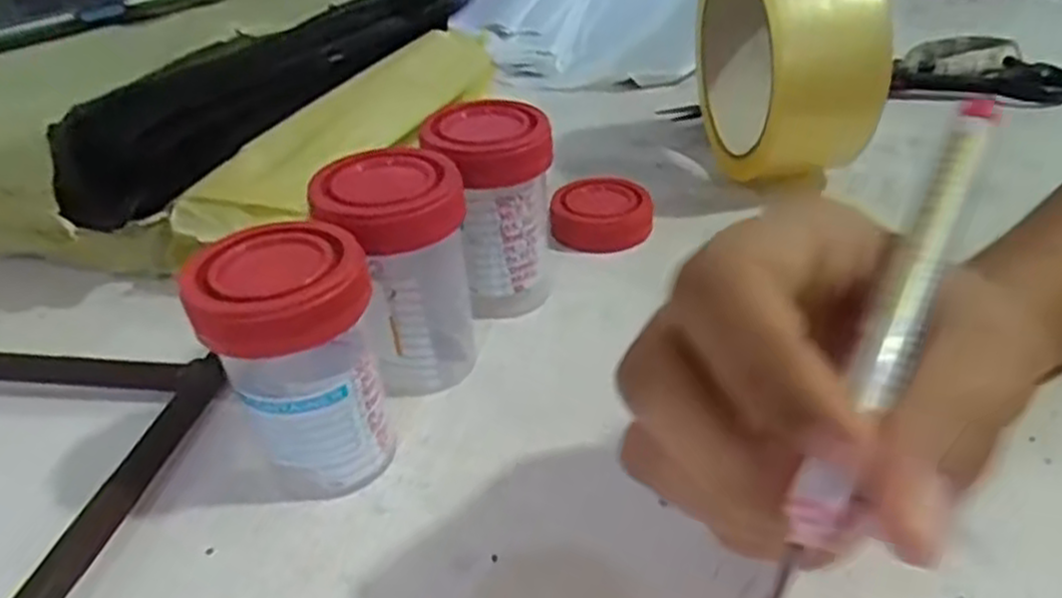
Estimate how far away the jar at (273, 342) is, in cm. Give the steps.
Edges: (244, 229), (369, 483)
Physical span ~ 7.6 cm
Span in pixels = sqrt((369 - 244)**2 + (483 - 229)**2) = 283 px
Focal length ~ 760 px
Depth = focal length * physical span / span in pixels = 760 * 7.6 / 283 = 20.4 cm
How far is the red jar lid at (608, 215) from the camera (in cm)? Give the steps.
Edges: (549, 215), (653, 215)
Physical span ~ 4.4 cm
Span in pixels = 653 - 549 = 104 px
Depth = focal length * physical span / span in pixels = 760 * 4.4 / 104 = 32.2 cm
